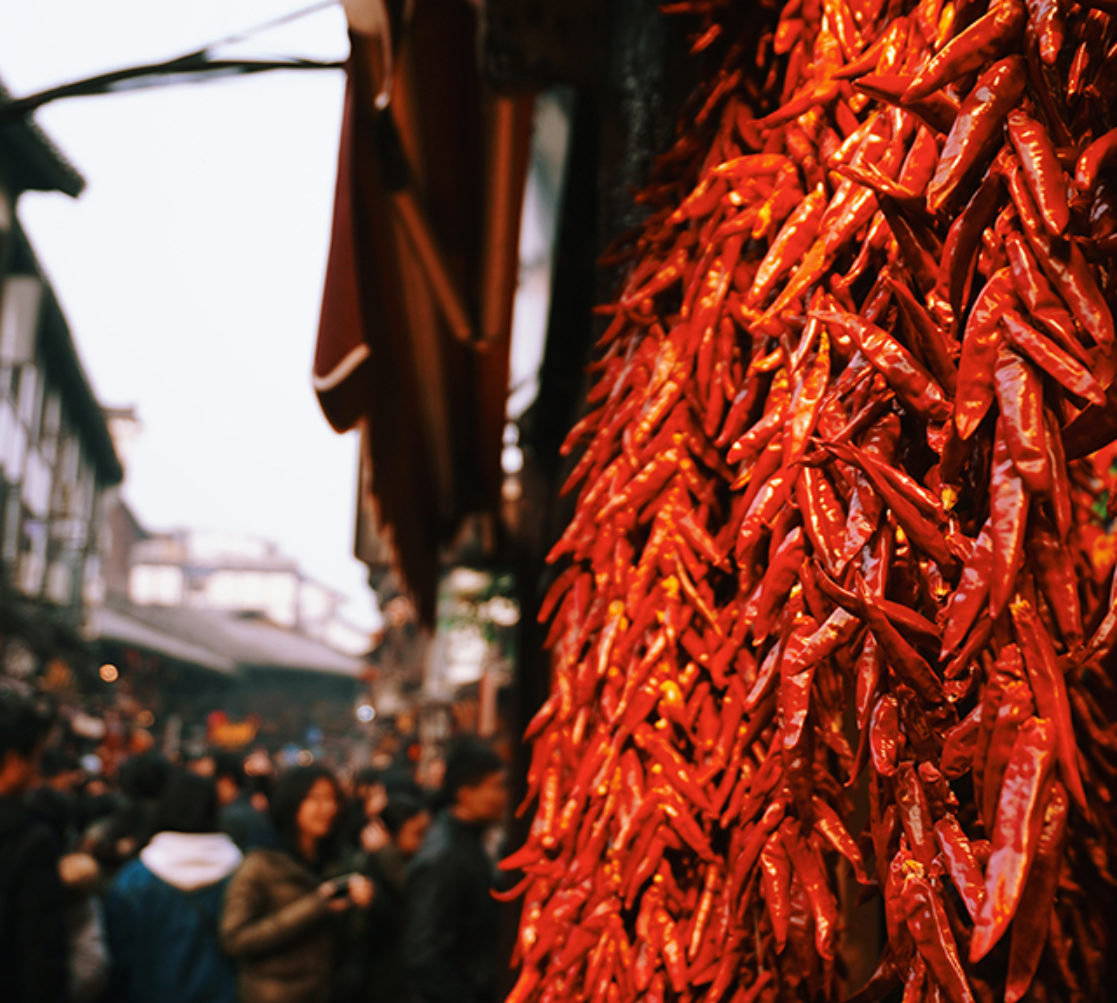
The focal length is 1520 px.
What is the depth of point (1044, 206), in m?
0.53
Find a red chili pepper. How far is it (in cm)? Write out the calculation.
Location: (1014, 831)
Opposite edges: (979, 960), (1041, 717)
Size in the image = √((1041 - 979)² + (960 - 717)²) = 251 px
Real size ≈ 8.5 cm
Depth = focal length × real size / size in the image = 1520 × 8.5 / 251 = 51.5 cm
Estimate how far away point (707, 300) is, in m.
0.63
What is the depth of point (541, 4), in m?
0.75
